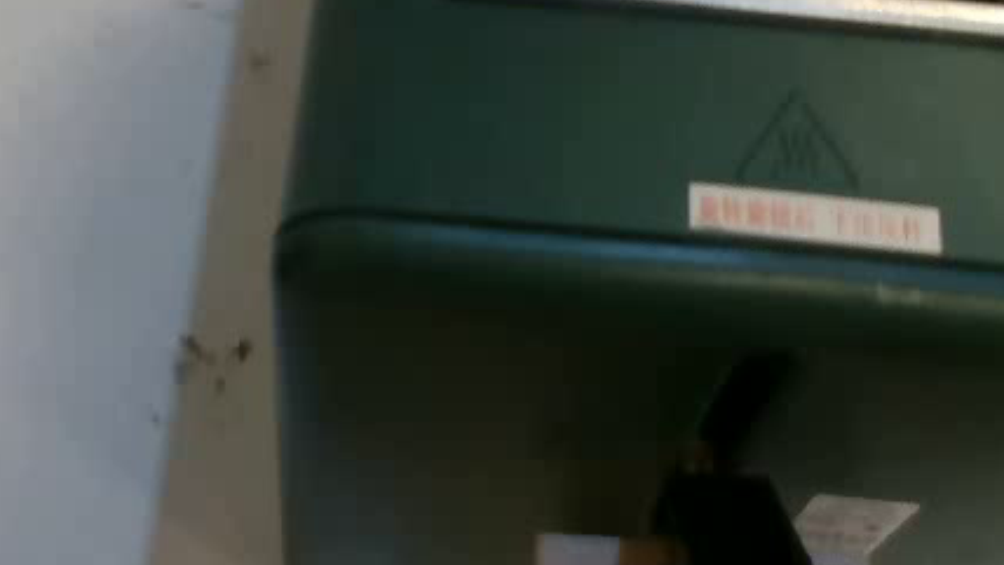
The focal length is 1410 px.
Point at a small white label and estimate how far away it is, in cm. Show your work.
Pixel: (873, 226)
Endpoints: (691, 205), (942, 233)
Size in pixels = √((942 − 691)² + (233 − 205)²) = 253 px
Actual size ≈ 3.0 cm
Distance from the camera = focal length × actual size / size in pixels = 1410 × 3.0 / 253 = 16.7 cm
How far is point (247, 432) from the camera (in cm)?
31.9
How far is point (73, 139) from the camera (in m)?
0.352
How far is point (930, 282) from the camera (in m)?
0.170
